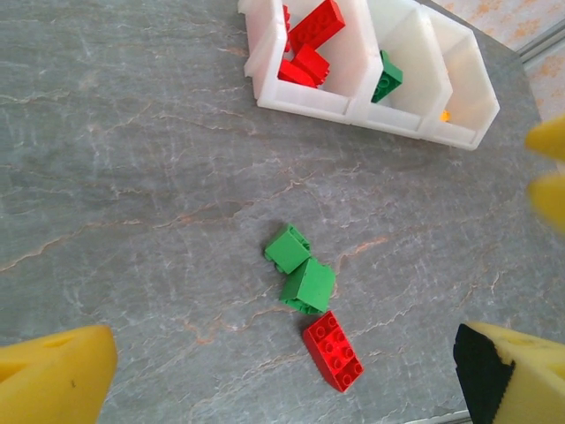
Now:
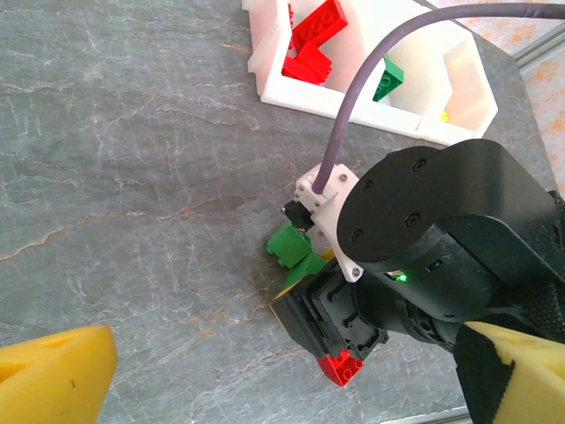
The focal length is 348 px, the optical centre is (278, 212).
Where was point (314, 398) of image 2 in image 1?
[314, 404]
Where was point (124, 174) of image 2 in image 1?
[120, 183]
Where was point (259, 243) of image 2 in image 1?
[257, 249]
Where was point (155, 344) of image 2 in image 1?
[153, 353]
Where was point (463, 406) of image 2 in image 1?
[465, 410]
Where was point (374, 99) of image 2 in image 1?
[373, 100]
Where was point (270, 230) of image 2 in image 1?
[268, 235]
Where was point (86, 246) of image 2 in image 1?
[82, 255]
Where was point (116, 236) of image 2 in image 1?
[112, 245]
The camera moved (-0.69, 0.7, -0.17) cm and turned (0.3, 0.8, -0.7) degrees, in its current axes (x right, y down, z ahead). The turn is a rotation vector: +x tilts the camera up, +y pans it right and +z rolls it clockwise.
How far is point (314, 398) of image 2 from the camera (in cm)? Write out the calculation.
In image 1: (314, 404)
Lens distortion: small
With the camera's turn undone = (314, 404) rotated by (-0.3, -0.8, 0.7) degrees = (307, 407)
Parallax in y = 407 - 398 = 9 px, too small to triangulate
Depth by eye ≈ 30.5 cm
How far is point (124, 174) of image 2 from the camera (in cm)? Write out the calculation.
In image 1: (120, 183)
Lens distortion: small
With the camera's turn undone = (120, 183) rotated by (-0.3, -0.8, 0.7) degrees = (115, 183)
Parallax in x = 115 - 124 = -9 px, too small to triangulate
Depth by eye ≈ 28.4 cm
